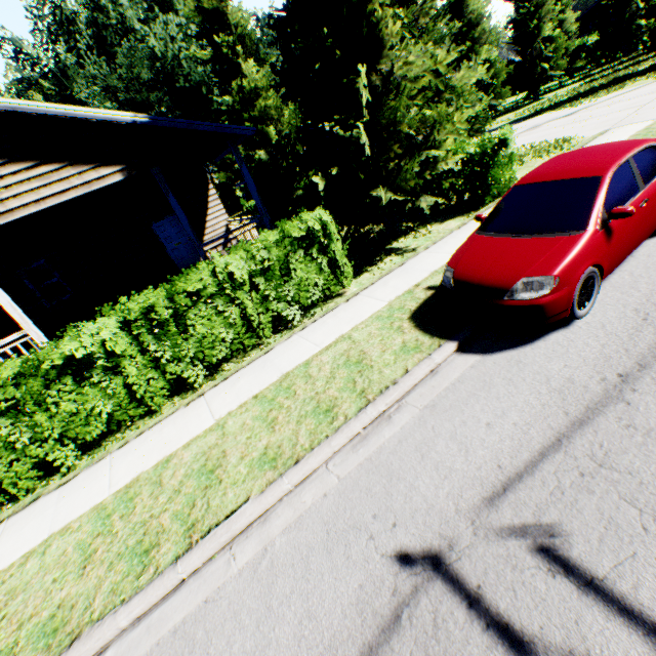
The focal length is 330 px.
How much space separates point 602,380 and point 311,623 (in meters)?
3.78

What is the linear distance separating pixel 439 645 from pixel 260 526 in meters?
2.03

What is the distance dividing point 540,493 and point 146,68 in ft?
162

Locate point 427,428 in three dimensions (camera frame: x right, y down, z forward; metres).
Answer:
(1.20, 1.21, 3.93)

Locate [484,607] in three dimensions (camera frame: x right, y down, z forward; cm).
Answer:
(115, 205, 241)

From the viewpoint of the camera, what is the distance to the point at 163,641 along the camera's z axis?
3021 mm

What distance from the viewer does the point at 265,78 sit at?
634 inches

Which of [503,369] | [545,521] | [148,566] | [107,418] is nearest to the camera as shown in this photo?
[545,521]

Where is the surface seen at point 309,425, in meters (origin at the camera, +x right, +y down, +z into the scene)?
(-0.26, 1.36, 4.56)

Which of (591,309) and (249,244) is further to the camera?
(249,244)

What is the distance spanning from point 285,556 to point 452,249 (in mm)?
7145

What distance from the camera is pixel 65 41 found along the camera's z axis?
39188 mm

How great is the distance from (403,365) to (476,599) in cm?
286

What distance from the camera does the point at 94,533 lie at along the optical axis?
170 inches

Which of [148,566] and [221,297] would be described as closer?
[148,566]

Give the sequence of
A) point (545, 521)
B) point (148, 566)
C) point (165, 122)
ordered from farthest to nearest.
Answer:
point (165, 122)
point (148, 566)
point (545, 521)

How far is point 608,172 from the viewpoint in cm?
454

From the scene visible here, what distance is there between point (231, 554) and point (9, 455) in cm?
483

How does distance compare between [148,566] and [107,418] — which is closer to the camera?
[148,566]

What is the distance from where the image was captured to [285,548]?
10.9 ft

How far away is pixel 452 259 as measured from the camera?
5375mm

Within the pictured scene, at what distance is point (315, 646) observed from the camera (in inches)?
102

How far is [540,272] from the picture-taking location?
13.8ft
